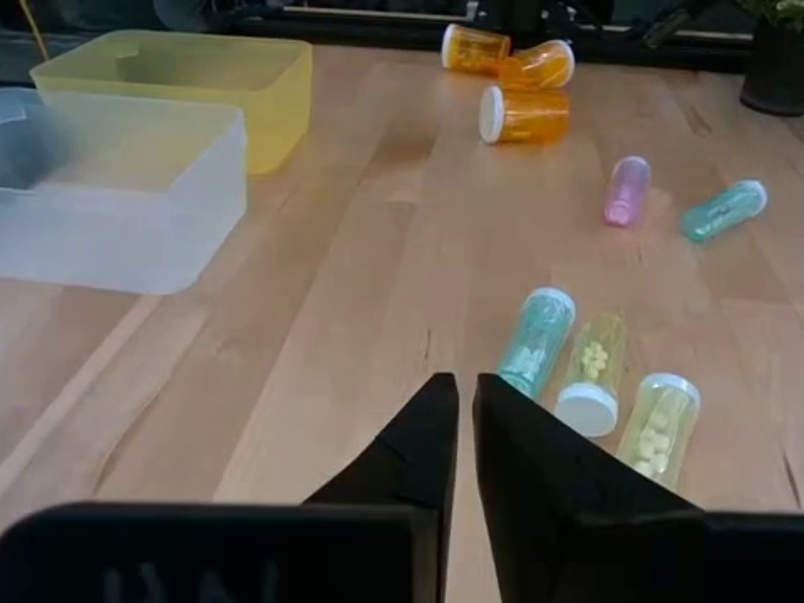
Prompt: Of the statements the teal bottle @ 739,201 is nearer or the white cap @ 587,407 is nearer, regarding closeness to the lens, which one is an error?
Response: The teal bottle is nearer.

Prompt: Is the translucent orange plastic bottle @ 523,116 lost if only the right half of the frame is kept?
Response: No.

Prompt: Swinging the camera right or left would put the pink bottle @ 632,176 farther from the centre of view. Which is it?
Response: Left.

Prompt: Suppose a laser rangefinder on the camera measures both. Which reflection returns sooner, the translucent orange plastic bottle @ 523,116 or the white cap @ 587,407?
Response: The white cap.

Prompt: Using screen coordinates where y increases downward, is the dy needed to move a cursor from the teal bottle @ 739,201 to the white cap @ 587,407 positive or negative?
Response: Positive.

Prompt: With y growing downward, would a filter keeping objects whose y is greater than the y of the white cap @ 587,407 keep the pink bottle @ 632,176?
Response: No.

